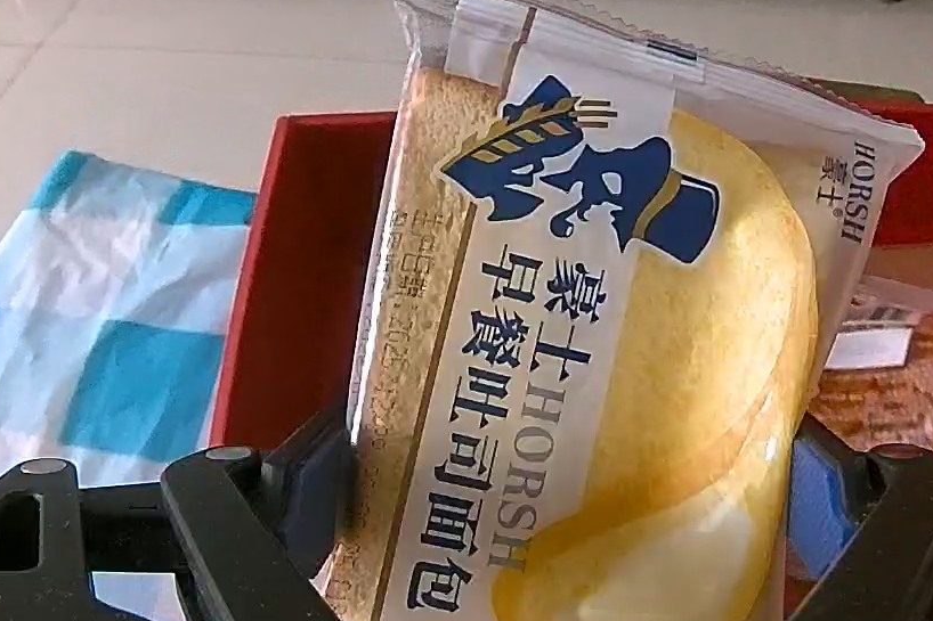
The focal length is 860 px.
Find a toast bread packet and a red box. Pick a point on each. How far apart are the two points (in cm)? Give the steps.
Toast bread packet: at (625, 234), depth ≈ 13.3 cm
Red box: at (289, 348), depth ≈ 25.0 cm
Gap across the image ≈ 10.2 cm
Depth gap = 25.0 - 13.3 = 11.7 cm
Total distance = √(gap across the image² + depth gap²) = √(10.2² + 11.7²) = 15.5 cm
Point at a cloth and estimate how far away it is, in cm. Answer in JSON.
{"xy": [80, 348], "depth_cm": 28.2}
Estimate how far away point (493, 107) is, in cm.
13.5
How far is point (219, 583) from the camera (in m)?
0.070
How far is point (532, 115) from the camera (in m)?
0.135
